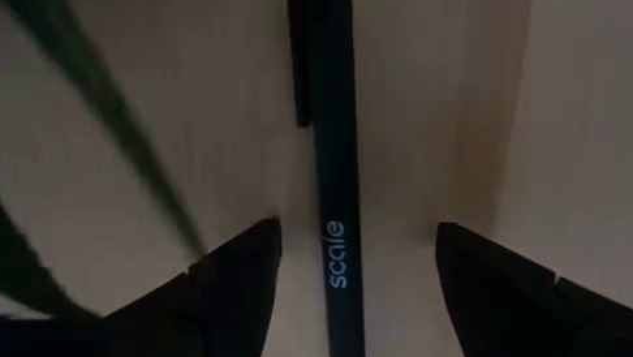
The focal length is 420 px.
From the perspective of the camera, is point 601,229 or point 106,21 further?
point 601,229

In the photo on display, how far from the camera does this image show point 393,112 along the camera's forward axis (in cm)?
10.4

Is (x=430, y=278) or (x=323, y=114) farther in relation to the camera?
(x=430, y=278)

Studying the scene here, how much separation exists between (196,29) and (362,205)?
5.9cm

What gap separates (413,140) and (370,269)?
0.123 ft

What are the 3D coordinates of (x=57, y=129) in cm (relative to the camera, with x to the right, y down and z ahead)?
(-6.1, -1.2, 10.1)

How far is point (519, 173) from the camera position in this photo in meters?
0.11

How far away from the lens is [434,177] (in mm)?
109

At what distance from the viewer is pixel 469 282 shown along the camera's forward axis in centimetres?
8.7

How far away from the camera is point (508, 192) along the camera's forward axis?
112mm

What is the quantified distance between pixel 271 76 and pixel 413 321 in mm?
80

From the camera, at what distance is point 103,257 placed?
0.11 meters

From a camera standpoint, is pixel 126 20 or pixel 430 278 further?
pixel 430 278

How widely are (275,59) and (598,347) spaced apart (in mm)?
81

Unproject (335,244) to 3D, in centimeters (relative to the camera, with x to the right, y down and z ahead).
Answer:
(0.5, 1.7, 10.8)

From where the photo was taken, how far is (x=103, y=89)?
98 mm

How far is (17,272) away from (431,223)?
110 millimetres

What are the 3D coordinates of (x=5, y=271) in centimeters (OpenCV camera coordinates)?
(-8.1, 2.4, 11.1)

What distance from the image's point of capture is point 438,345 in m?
0.13

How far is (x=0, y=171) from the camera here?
0.10 metres

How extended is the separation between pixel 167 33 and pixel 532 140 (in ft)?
0.31
